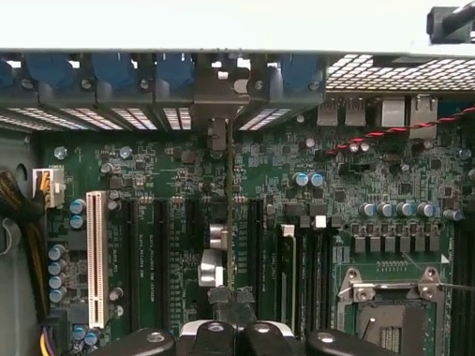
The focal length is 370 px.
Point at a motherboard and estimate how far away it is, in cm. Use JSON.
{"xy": [346, 239], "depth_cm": 24.9}
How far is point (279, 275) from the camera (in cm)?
24.6
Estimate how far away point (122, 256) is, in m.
0.242
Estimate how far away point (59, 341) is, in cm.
22.6
